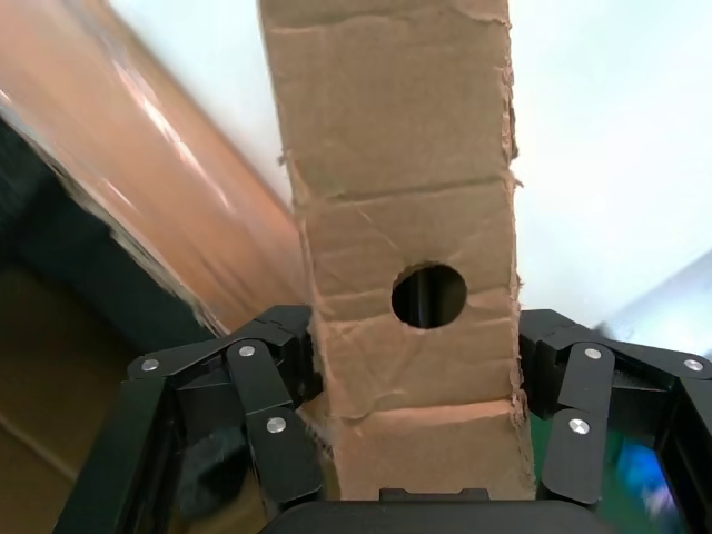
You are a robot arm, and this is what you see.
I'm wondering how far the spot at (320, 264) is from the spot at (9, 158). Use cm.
34.5 centimetres
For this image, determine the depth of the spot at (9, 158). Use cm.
35.1 centimetres
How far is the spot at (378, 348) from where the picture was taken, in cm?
12.0 centimetres
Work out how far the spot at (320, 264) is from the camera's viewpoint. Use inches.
4.5 inches
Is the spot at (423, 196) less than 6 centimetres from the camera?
No
